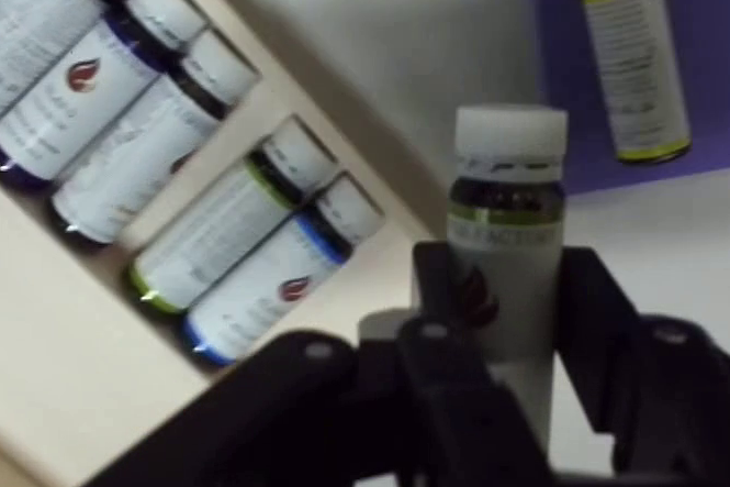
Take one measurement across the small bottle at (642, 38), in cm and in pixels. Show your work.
Real size: about 2.4 cm
Endpoints: (594, 49), (671, 33)
Size in pixels = sqrt((671 - 594)^2 + (49 - 33)^2) = 79 px
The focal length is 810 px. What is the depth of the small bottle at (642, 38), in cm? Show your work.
Distance = focal length * real size / size in pixels = 810 * 2.4 / 79 = 24.6 cm
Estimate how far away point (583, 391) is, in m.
0.155
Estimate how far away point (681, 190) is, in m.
0.292
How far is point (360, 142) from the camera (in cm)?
27.9
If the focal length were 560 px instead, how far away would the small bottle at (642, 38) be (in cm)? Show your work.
Distance = focal length * real size / size in pixels = 560 * 2.4 / 79 = 17.0 cm
